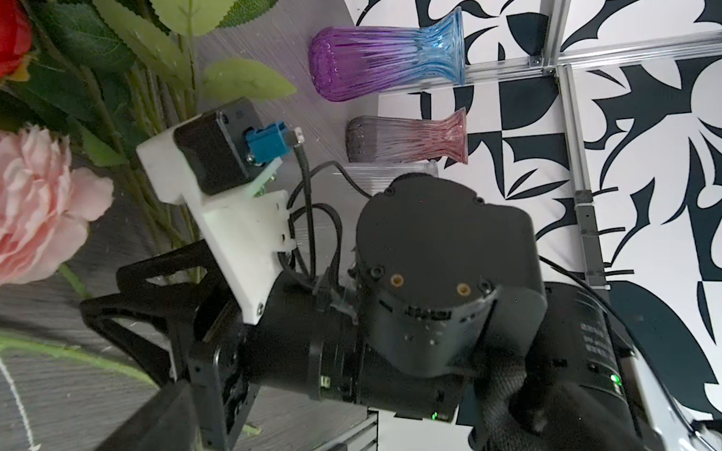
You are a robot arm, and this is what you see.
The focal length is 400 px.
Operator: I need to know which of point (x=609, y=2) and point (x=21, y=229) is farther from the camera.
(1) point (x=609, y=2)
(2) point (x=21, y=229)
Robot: (1) point (x=609, y=2)
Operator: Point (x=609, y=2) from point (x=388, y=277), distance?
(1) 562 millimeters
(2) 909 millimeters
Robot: (2) 909 millimeters
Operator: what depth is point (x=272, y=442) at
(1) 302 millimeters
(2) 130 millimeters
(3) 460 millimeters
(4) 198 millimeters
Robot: (3) 460 millimeters
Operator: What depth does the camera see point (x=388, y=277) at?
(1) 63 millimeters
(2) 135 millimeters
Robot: (2) 135 millimeters
